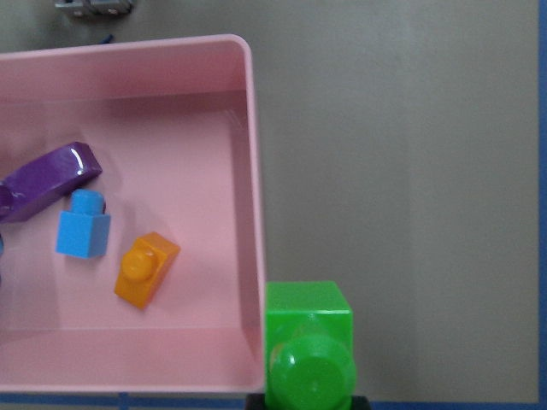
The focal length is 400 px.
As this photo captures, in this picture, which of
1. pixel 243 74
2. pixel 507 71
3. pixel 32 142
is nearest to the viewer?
pixel 243 74

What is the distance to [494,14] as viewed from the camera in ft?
1.139

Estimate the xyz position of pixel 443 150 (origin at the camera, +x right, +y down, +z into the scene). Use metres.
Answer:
(0.151, -0.048, 0.354)

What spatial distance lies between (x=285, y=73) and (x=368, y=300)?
0.222 metres

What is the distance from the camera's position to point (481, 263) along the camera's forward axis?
1.163 feet

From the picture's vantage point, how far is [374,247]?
0.362 metres

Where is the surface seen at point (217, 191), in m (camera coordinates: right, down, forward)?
(-0.054, -0.011, 0.371)

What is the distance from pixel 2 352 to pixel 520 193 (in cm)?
48.2

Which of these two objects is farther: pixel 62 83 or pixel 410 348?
pixel 410 348

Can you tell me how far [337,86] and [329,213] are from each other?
11.6cm

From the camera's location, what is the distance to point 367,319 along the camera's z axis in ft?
1.194

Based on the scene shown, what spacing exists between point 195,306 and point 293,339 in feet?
0.847

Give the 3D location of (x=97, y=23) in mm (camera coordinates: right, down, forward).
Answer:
(-168, -172, 375)

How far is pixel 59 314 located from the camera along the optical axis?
0.388 metres

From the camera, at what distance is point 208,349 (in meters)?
0.333

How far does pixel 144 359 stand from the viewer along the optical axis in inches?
12.68

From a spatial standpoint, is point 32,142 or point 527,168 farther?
point 32,142

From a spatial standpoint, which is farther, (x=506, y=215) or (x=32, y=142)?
(x=32, y=142)

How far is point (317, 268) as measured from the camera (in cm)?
36.6

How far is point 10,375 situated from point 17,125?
0.231m

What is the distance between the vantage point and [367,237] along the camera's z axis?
0.362 metres

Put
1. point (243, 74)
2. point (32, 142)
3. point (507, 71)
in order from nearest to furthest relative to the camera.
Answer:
point (243, 74) < point (507, 71) < point (32, 142)

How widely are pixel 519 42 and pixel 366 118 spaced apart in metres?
0.147
